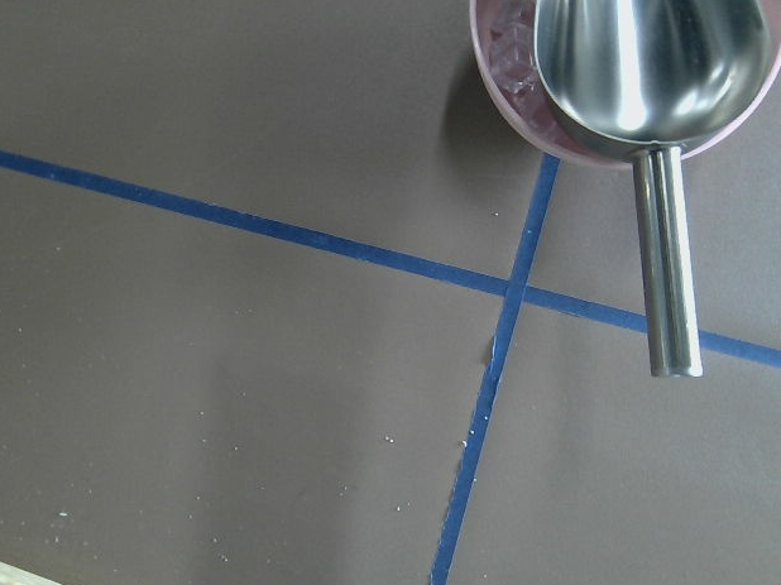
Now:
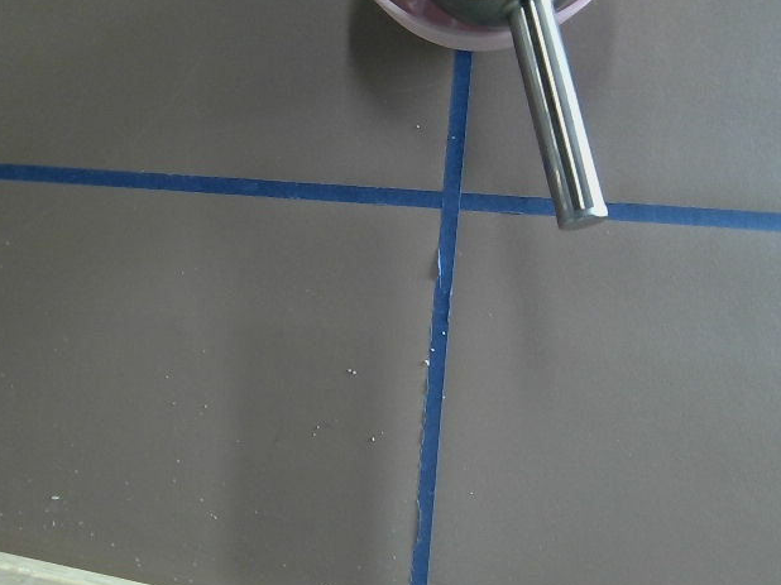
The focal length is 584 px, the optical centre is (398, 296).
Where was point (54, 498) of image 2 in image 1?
[62, 514]
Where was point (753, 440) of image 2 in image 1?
[757, 567]
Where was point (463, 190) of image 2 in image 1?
[529, 283]
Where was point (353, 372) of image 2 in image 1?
[390, 439]
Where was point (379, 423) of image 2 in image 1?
[407, 494]
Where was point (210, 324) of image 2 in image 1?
[255, 368]
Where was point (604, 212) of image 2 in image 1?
[697, 372]
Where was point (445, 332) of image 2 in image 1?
[487, 417]
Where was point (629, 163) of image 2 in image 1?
hidden
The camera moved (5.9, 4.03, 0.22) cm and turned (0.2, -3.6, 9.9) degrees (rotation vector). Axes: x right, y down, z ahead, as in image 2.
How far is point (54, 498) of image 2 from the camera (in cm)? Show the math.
In image 1: (62, 514)
Lens distortion: small
Corrected for the turn = (62, 514) rotated by (-0.2, 3.6, -9.9) degrees = (149, 559)
Shift in x = 149 − 54 = 95 px
Pixels from centre = 149 − 398 = -249 px
Depth = (focal length × move right − pixels from centre × move ahead) ÷ shift = (584 × 5.9 − (-249) × 0.22) ÷ 95 = (3445.6 − (-54.78)) ÷ 95 = 3500.38 ÷ 95 = 36.8 cm
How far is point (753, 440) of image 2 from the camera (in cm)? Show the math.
In image 1: (757, 567)
Lens distortion: small
Corrected for the turn = (757, 567) rotated by (-0.2, 3.6, -9.9) degrees = (854, 510)
Shift in x = 854 − 753 = 101 px
Pixels from centre = 854 − 398 = 456 px
Depth = (focal length × move right − pixels from centre × move ahead) ÷ shift = (584 × 5.9 − 456 × 0.22) ÷ 101 = (3445.6 − 100.32) ÷ 101 = 3345.28 ÷ 101 = 33.1 cm
